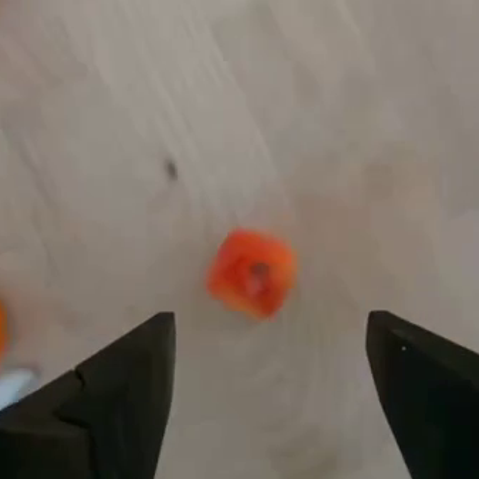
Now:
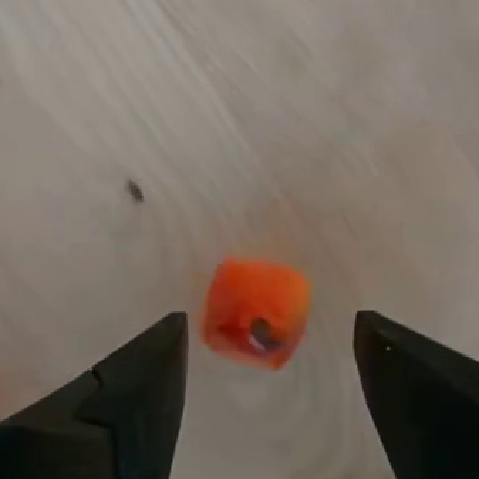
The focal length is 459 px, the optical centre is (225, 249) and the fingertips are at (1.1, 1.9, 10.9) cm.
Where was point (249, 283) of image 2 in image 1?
[251, 243]
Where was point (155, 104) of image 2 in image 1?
[198, 106]
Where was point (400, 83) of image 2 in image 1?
[386, 117]
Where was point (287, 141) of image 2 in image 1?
[294, 148]
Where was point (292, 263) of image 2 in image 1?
[285, 239]
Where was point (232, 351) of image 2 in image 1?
[230, 295]
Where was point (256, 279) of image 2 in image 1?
[257, 240]
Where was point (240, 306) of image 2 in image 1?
[242, 256]
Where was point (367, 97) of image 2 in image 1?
[359, 124]
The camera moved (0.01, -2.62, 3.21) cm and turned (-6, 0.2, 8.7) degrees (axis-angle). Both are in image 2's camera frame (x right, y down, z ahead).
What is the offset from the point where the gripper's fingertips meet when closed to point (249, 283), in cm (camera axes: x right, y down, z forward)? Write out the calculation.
Same point in image 1: (251, 243)
Lens distortion: small
Without the rotation = (251, 243) rotated by (6, -0.2, -8.7) degrees = (245, 191)
Parallax in y = 191 - 283 = -92 px
Pixels from centre = 191 - 249 = -58 px
Depth = (focal length × move down - pixels from centre × move ahead) / parallax = (459 × (-2.62) - (-58) × 3.21) / (-92) = (-1202.58 - (-186.18)) / (-92) = -1016.4 / (-92) = 11.0 cm
Right of the camera = (x - centre x) × depth / focal length = (249 - 225) × 11.0 / 459 = 0.6 cm
Down from the camera = (y - centre y) × depth / focal length = (283 - 249) × 11.0 / 459 = 0.8 cm
Offset = (right, down, depth) - fingertips = (0.6, 0.8, 11.0) - (1.1, 1.9, 10.9) = (-0.5, -1.1, 0.1) cm
If I closed now, would that point be between the fingertips? yes
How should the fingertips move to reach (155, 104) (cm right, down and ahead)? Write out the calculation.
Same point in image 1: (198, 106)
Lens distortion: small
Without the rotation = (198, 106) rotated by (6, -0.2, -8.7) degrees = (169, 58)
Parallax in y = 58 - 104 = -46 px
Pixels from centre = 58 - 249 = -191 px
Depth = (focal length × move down - pixels from centre × move ahead) / parallax = (459 × (-2.62) - (-191) × 3.21) / (-46) = (-1202.58 - (-613.11)) / (-46) = -589.47 / (-46) = 12.8 cm
Right of the camera = (x - centre x) × depth / focal length = (155 - 225) × 12.8 / 459 = -2.0 cm
Down from the camera = (y - centre y) × depth / focal length = (104 - 249) × 12.8 / 459 = -4.0 cm
Offset = (right, down, depth) - fingertips = (-2.0, -4.0, 12.8) - (1.1, 1.9, 10.9) = (-3.1, -5.9, 1.9) cm
If I closed now, would that point be between the fingertips? no
